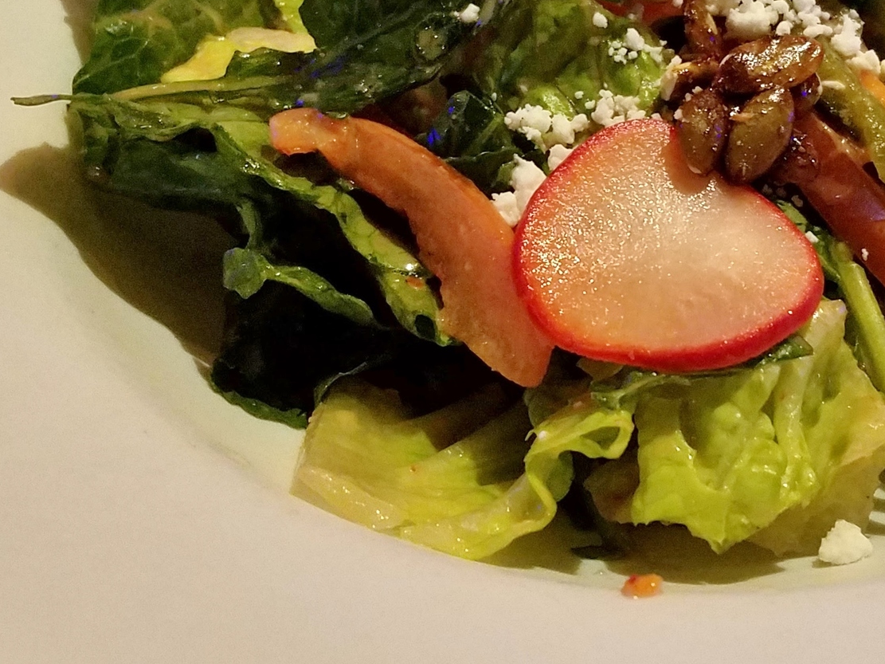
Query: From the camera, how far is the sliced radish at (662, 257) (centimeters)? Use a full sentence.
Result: The z-distance from the camera to the sliced radish at (662, 257) is 21.5 centimeters.
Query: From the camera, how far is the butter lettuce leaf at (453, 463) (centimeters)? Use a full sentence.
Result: The z-distance from the camera to the butter lettuce leaf at (453, 463) is 21.4 centimeters.
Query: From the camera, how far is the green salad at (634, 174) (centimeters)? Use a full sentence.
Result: The z-distance from the camera to the green salad at (634, 174) is 22.4 centimeters.
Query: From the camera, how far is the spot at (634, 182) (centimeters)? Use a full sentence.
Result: The z-distance from the camera to the spot at (634, 182) is 22.3 centimeters.
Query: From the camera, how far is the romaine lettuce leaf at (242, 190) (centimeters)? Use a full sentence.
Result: The z-distance from the camera to the romaine lettuce leaf at (242, 190) is 22.5 centimeters.
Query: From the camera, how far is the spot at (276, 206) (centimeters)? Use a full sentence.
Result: The z-distance from the camera to the spot at (276, 206) is 22.8 centimeters.
